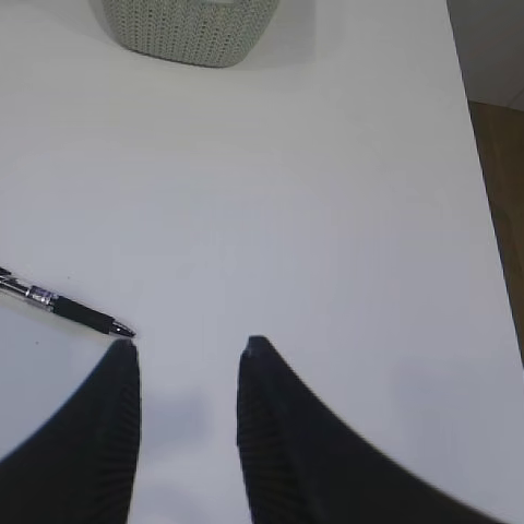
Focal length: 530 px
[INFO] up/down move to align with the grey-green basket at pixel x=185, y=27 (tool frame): up: 5.1 centimeters
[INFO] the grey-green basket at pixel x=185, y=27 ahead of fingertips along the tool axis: 35.0 centimeters
